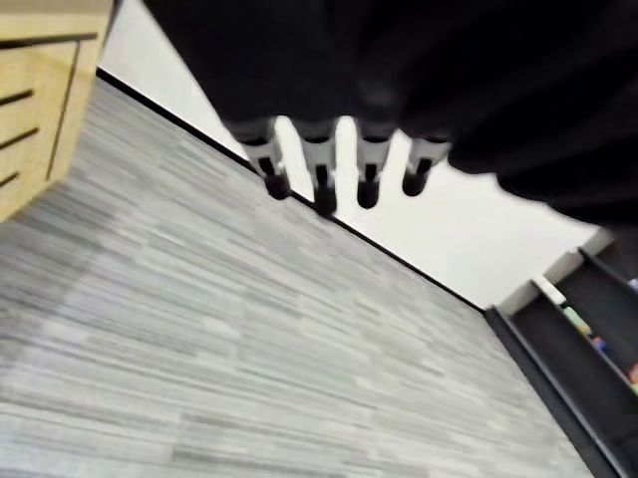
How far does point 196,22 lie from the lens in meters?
0.082

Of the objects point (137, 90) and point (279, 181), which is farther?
point (137, 90)

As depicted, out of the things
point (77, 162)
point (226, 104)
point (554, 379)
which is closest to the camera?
point (226, 104)

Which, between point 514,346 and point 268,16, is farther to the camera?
point 514,346

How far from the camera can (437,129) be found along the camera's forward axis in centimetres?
9.2

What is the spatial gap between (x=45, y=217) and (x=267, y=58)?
0.835m

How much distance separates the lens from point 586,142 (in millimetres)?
82

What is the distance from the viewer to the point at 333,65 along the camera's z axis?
0.089 m

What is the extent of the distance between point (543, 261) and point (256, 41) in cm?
226.7

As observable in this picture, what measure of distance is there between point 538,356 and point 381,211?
1413 millimetres

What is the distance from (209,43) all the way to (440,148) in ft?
0.380

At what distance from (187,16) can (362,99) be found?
0.053m

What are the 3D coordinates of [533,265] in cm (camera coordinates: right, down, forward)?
(129.2, 10.7, 189.2)

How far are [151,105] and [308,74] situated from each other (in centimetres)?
146.6

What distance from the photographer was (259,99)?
0.104 meters

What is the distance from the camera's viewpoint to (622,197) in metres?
0.095

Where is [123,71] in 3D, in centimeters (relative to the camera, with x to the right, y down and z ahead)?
(-80.1, -69.5, 118.3)

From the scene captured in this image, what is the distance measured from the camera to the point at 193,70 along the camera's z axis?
0.316 ft

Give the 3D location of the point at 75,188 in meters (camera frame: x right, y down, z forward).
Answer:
(-0.644, -0.152, 0.771)

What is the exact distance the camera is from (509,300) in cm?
201.8

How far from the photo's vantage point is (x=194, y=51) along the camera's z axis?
8.9cm

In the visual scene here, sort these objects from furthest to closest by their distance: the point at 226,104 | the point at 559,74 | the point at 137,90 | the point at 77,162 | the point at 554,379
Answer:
the point at 554,379, the point at 137,90, the point at 77,162, the point at 226,104, the point at 559,74

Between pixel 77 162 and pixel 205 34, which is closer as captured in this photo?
pixel 205 34
